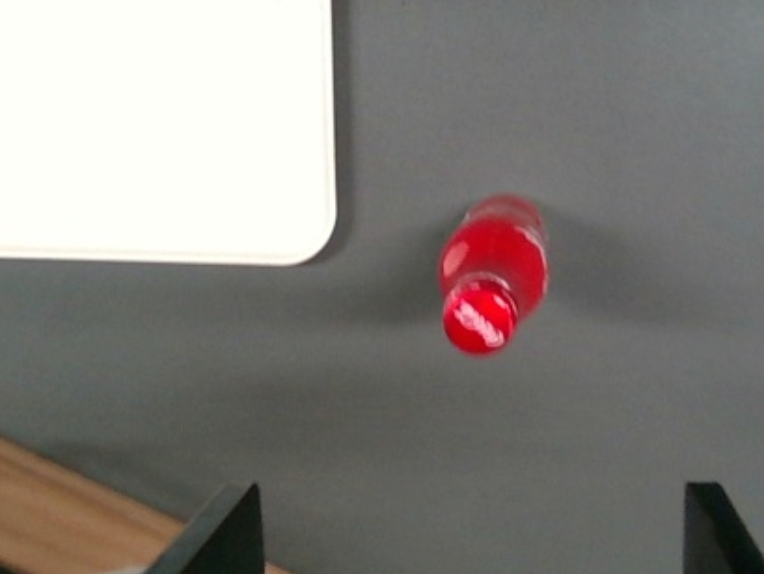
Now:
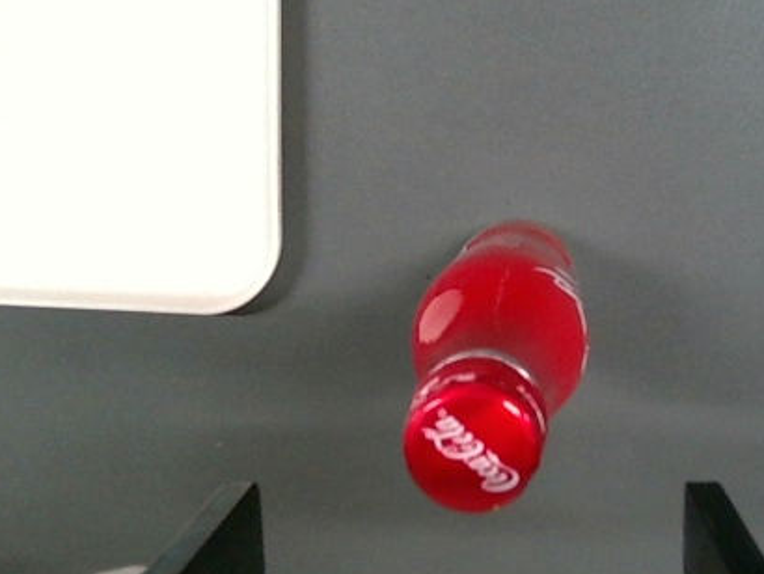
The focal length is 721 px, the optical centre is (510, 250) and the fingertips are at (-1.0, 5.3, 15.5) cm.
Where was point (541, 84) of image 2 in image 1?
[519, 96]
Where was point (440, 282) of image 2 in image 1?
[455, 237]
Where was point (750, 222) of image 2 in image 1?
[669, 192]
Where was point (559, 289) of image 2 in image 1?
[528, 242]
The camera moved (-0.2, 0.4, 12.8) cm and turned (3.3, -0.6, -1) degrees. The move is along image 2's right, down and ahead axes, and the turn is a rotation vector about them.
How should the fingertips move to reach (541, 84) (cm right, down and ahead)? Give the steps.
In image 1: (519, 96)
Lens distortion: small
With the camera's turn undone = (519, 96) rotated by (-3.3, 0.6, 1) degrees = (529, 139)
Parallax in y = 139 - 84 = 55 px
Pixels from centre = 139 - 250 = -111 px
Depth = (focal length · move down - pixels from centre · move ahead) / parallax = (721 · 0.4 - (-111) · 12.8) / 55 = (288.4 - (-1420.8)) / 55 = 1709.2 / 55 = 31.1 cm
Right of the camera = (x - centre x) · depth / focal length = (541 - 510) · 31.1 / 721 = 1.3 cm
Down from the camera = (y - centre y) · depth / focal length = (84 - 250) · 31.1 / 721 = -7.2 cm
From the fingertips = (right, down, depth) - fingertips = (1.3, -7.2, 31.1) - (-1.0, 5.3, 15.5) = (2.3, -12.5, 15.6) cm
Between the fingers? no
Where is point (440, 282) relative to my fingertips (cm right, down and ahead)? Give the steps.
In image 1: (455, 237)
Lens distortion: small
With the camera's turn undone = (455, 237) rotated by (-3.3, 0.6, 1) degrees = (462, 278)
Parallax in x = 462 - 440 = 22 px
Pixels from centre = 462 - 510 = -48 px
Depth = (focal length · move right - pixels from centre · move ahead) / parallax = (721 · (-0.2) - (-48) · 12.8) / 22 = (-144.2 - (-614.4)) / 22 = 470.2 / 22 = 21.4 cm
Right of the camera = (x - centre x) · depth / focal length = (440 - 510) · 21.4 / 721 = -2.1 cm
Down from the camera = (y - centre y) · depth / focal length = (282 - 250) · 21.4 / 721 = 0.9 cm
From the fingertips = (right, down, depth) - fingertips = (-2.1, 0.9, 21.4) - (-1.0, 5.3, 15.5) = (-1.1, -4.4, 5.9) cm
Between the fingers? no
